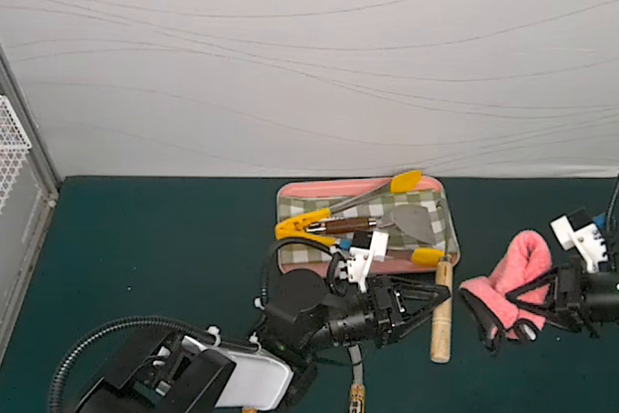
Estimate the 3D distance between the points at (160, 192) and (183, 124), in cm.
14.0
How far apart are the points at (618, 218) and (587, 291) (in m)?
0.107
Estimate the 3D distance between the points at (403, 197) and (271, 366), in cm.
57.5
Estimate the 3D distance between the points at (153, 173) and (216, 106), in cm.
19.5
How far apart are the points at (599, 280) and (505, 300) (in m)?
0.110
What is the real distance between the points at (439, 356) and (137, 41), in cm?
67.6
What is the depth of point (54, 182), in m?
1.240
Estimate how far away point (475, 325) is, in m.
0.843
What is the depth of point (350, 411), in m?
0.924
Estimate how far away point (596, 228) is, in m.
0.788
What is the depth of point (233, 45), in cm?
105.5
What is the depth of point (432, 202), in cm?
120.3
